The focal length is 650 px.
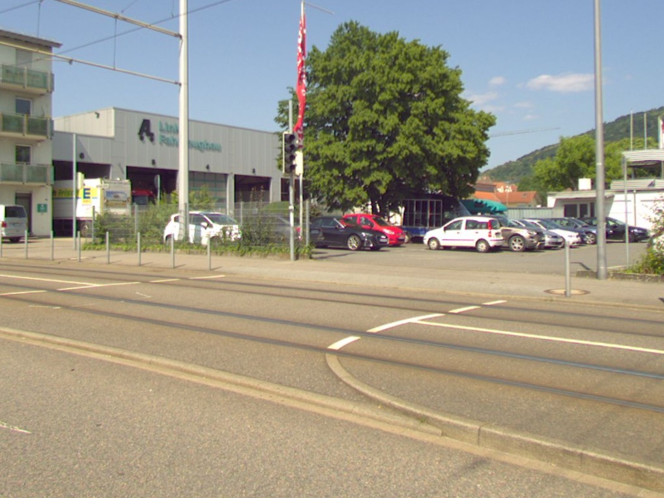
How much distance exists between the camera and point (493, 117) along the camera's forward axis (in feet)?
116

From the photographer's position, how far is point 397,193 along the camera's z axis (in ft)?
119

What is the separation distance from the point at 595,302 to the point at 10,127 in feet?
113

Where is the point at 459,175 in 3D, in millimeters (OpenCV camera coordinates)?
(7153, -4091, 36918)

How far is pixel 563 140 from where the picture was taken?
66667mm

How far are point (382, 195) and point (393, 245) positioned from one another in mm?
6636

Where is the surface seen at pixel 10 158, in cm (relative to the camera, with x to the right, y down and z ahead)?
(-1900, -519, 3700)

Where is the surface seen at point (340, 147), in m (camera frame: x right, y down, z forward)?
(0.44, -5.32, 34.82)

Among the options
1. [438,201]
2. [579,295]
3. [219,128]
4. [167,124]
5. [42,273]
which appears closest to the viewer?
[579,295]

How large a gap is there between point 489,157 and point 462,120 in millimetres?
3509

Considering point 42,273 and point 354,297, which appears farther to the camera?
point 42,273

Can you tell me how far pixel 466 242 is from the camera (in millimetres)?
29060

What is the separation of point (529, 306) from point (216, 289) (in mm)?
5779

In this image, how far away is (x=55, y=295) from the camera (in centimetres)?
1131

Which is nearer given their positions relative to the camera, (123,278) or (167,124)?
(123,278)

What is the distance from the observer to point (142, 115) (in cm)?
4494

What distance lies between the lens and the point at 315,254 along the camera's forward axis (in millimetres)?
18532

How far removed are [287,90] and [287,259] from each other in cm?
2339

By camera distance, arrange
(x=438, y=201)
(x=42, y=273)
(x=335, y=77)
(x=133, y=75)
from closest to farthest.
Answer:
(x=42, y=273)
(x=133, y=75)
(x=335, y=77)
(x=438, y=201)

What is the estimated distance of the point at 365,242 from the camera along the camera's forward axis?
26.3 meters

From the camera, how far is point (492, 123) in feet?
117

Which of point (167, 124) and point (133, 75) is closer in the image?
point (133, 75)

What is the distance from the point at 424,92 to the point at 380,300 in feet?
85.9
